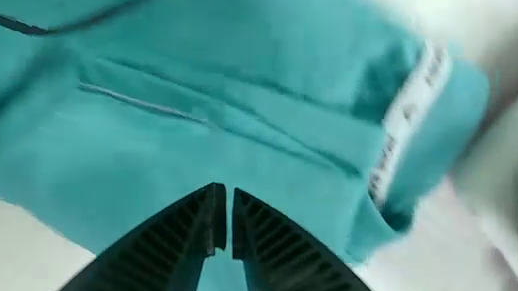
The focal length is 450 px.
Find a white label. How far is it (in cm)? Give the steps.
Pixel: (410, 110)
Edge pixels: (369, 193), (442, 47)
Span in the image = √((442 − 369)² + (193 − 47)²) = 163 px
True span ≈ 5.6 cm
Depth = focal length × true span / span in the image = 450 × 5.6 / 163 = 15.5 cm
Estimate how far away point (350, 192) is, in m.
0.152
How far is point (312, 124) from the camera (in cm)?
15.6
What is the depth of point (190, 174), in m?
0.158
